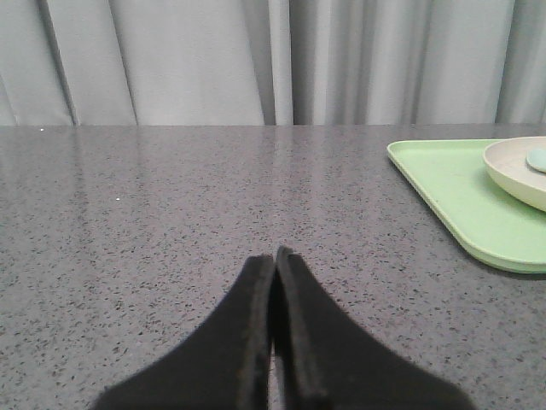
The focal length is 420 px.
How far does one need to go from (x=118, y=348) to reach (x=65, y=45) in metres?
0.521

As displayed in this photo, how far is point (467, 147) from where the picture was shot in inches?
19.96

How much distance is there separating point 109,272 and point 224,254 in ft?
0.253

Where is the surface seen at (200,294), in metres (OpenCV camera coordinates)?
(-0.044, 0.066, 0.256)

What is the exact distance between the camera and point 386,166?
465 millimetres

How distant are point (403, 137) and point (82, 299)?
455 millimetres

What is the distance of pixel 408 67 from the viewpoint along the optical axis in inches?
24.92

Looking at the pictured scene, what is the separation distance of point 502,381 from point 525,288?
0.086m

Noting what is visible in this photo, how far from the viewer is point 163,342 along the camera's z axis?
220 mm

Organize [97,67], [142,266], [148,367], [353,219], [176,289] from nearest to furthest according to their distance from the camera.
1. [148,367]
2. [176,289]
3. [142,266]
4. [353,219]
5. [97,67]

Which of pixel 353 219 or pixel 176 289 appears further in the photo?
pixel 353 219

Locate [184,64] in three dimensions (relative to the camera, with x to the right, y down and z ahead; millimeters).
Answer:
(-131, -178, 617)

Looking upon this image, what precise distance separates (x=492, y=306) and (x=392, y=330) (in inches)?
2.62

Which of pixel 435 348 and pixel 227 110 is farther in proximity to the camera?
pixel 227 110

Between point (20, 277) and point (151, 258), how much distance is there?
3.25 inches

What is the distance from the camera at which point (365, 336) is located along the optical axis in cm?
7.5

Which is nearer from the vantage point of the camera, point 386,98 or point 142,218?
point 142,218

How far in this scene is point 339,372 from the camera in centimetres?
6.2

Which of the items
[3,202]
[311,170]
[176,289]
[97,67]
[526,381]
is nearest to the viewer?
[526,381]

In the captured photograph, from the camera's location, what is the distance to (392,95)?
25.10 inches

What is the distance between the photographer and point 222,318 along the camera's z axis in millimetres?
83

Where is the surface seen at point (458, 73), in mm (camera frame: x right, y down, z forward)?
(274, -167, 625)

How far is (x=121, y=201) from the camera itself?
389 mm
